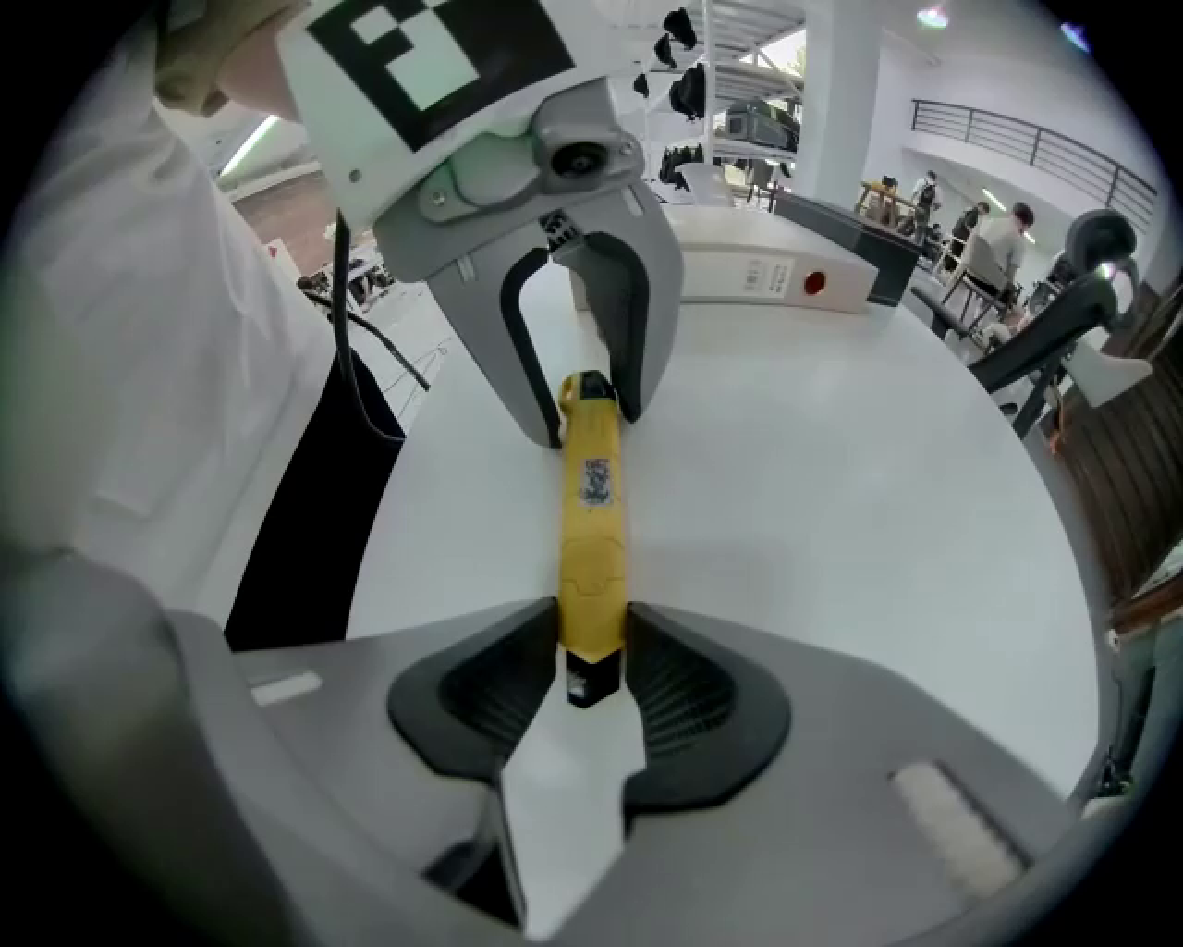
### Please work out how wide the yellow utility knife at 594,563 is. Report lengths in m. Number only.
0.022

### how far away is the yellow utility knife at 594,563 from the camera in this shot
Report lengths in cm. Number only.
9.5

